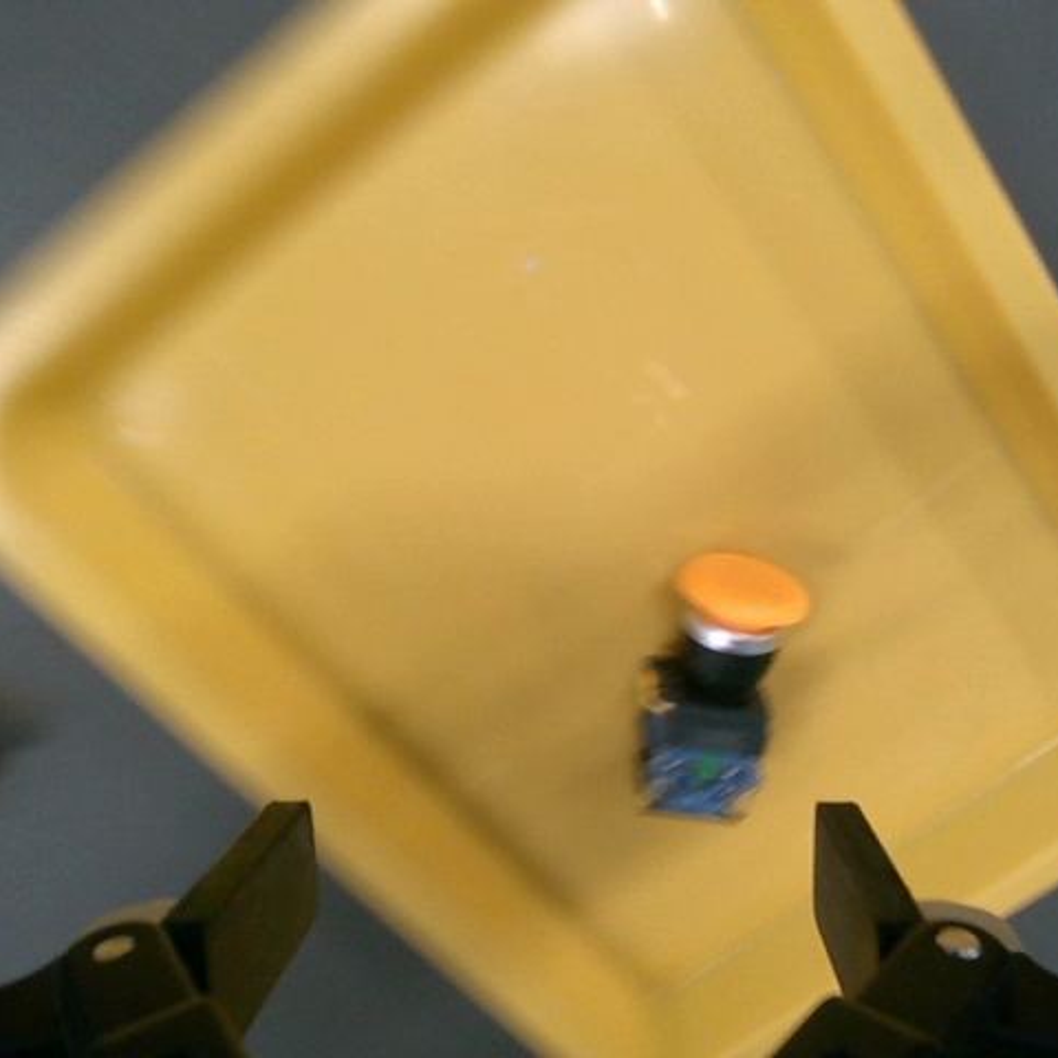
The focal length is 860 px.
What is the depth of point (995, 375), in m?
0.25
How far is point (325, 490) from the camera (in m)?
0.25
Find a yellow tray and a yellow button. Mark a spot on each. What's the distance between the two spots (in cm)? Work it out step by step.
Yellow tray: at (497, 309), depth ~ 24.1 cm
Yellow button: at (741, 594), depth ~ 24.3 cm
Difference in the image plane ~ 10.6 cm
Depth difference = 24.3 - 24.1 = 0.2 cm
Straight-line distance = sqrt(difference in the image plane**2 + depth difference**2) = sqrt(10.6**2 + 0.2**2) = 10.6 cm
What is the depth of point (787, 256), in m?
0.24
